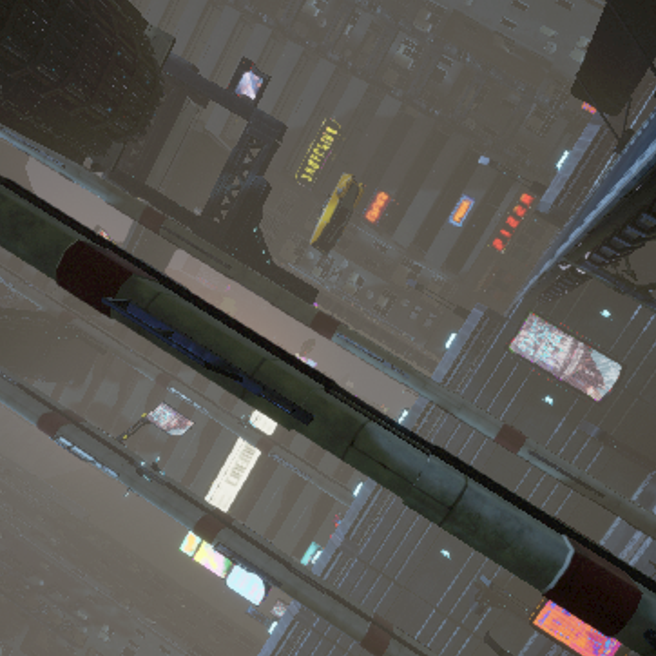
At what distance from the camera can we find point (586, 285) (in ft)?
113

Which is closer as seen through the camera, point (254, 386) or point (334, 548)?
point (254, 386)

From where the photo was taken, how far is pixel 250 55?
50.3 m

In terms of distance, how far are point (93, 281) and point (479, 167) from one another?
4079 centimetres

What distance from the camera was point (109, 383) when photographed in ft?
177

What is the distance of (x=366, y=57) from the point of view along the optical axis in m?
52.3

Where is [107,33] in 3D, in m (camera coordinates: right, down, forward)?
(-7.09, -9.30, 20.93)

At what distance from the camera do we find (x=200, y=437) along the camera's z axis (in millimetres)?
51709

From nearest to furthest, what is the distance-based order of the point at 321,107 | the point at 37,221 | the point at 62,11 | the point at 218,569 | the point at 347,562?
the point at 37,221 < the point at 62,11 < the point at 218,569 < the point at 347,562 < the point at 321,107

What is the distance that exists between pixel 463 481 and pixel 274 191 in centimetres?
4661

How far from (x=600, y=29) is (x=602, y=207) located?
856cm

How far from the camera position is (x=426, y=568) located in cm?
3550

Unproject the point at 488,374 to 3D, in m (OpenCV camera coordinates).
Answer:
(9.92, 3.02, 35.28)

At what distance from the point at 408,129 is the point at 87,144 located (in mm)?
29521

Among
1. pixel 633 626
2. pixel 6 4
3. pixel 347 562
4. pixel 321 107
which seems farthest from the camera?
pixel 321 107

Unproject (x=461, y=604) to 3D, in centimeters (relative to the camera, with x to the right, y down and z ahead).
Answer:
(857, 1781, 3465)

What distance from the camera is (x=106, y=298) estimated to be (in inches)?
344

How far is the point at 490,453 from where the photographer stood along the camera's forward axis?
34919mm

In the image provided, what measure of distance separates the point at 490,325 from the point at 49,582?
51.3 m

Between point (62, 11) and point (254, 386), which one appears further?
point (62, 11)

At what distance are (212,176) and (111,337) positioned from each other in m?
15.8

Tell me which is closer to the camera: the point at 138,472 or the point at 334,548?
the point at 138,472

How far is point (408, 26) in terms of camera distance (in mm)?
48435
